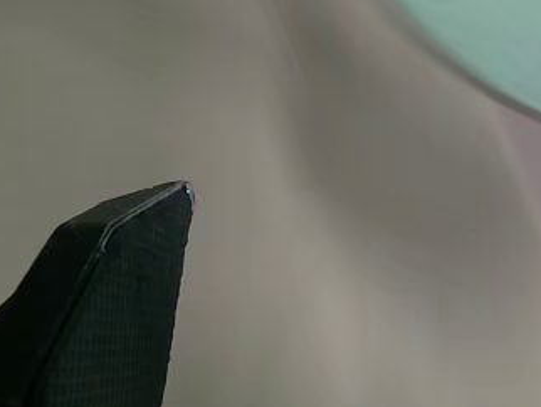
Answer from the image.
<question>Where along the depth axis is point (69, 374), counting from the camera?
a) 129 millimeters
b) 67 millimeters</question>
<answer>b)</answer>
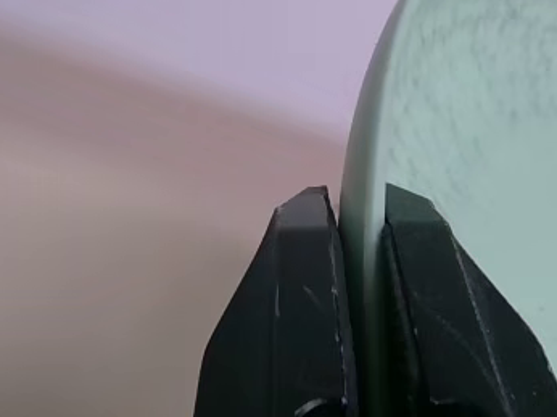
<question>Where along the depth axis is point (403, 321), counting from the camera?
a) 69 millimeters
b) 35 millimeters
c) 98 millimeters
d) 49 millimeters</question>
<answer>a)</answer>
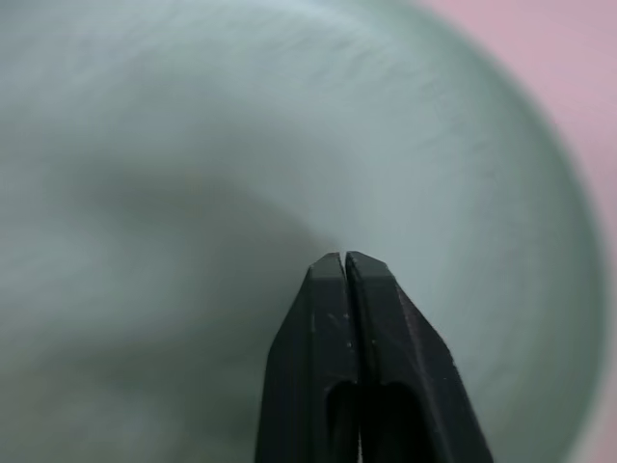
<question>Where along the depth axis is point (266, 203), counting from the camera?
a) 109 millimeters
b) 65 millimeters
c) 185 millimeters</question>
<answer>a)</answer>
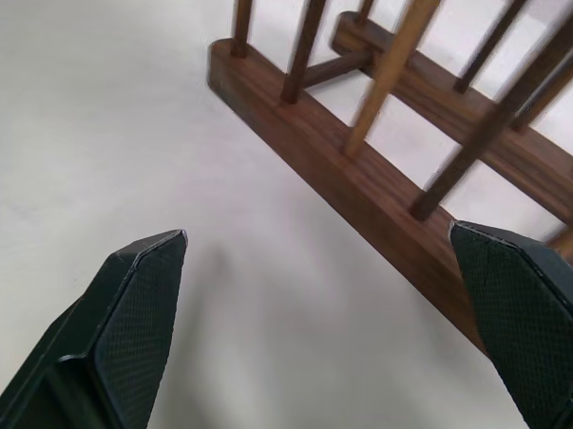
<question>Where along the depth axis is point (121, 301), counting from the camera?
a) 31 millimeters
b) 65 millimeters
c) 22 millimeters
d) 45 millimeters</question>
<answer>b)</answer>
